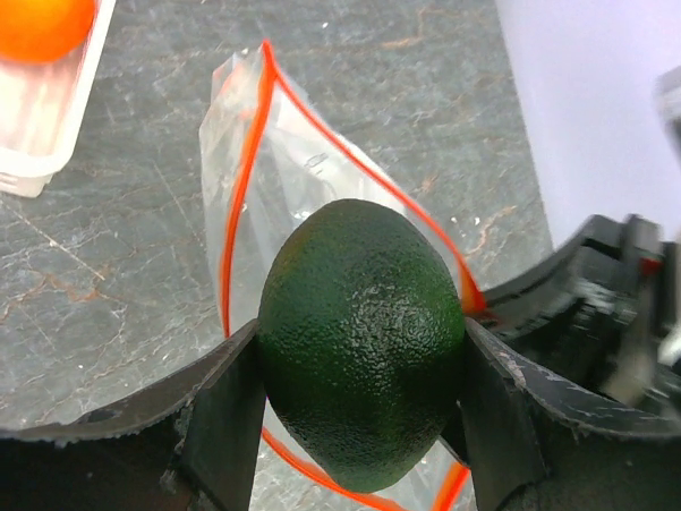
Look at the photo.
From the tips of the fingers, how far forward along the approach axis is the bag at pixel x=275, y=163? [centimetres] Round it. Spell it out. twenty-four centimetres
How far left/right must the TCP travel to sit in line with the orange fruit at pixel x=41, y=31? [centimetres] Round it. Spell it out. left by eighteen centimetres
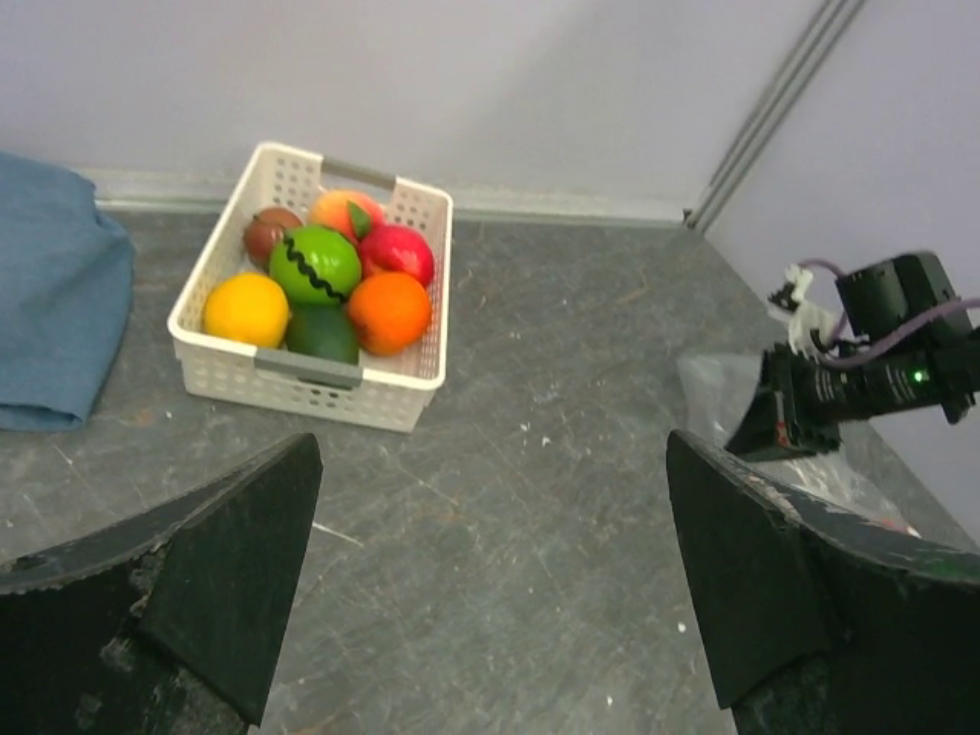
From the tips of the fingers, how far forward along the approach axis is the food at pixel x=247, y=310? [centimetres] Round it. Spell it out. twenty-seven centimetres
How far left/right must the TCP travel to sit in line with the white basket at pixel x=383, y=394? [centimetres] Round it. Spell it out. left by nine centimetres
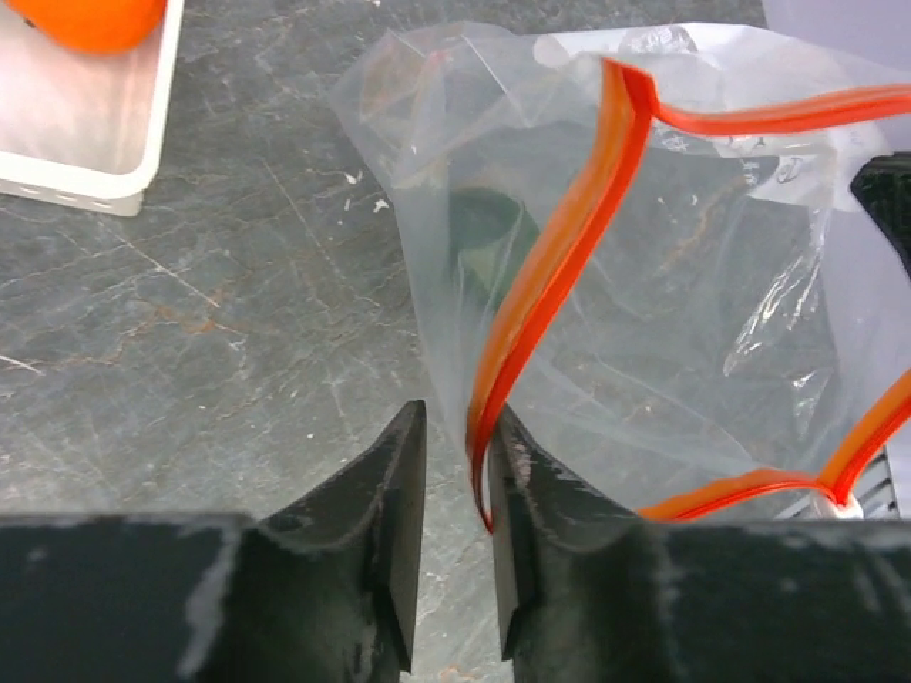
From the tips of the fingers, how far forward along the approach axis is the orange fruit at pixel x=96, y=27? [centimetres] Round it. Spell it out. nineteen centimetres
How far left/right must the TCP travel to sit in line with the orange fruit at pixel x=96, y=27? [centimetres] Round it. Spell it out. left by sixteen centimetres
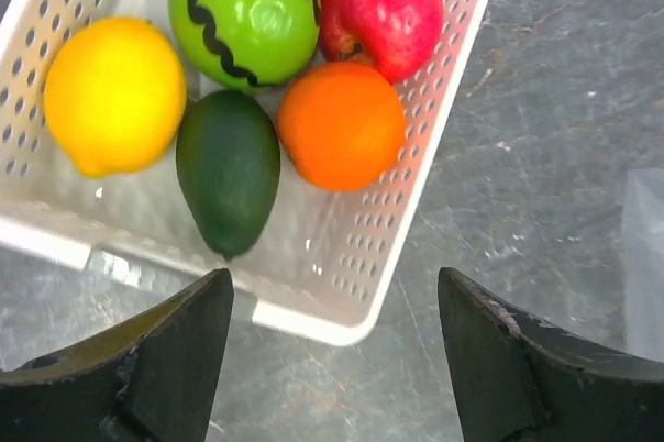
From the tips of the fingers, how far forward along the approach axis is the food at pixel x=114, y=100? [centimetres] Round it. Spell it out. ten centimetres
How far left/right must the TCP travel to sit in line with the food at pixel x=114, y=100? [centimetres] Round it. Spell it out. left by eleven centimetres
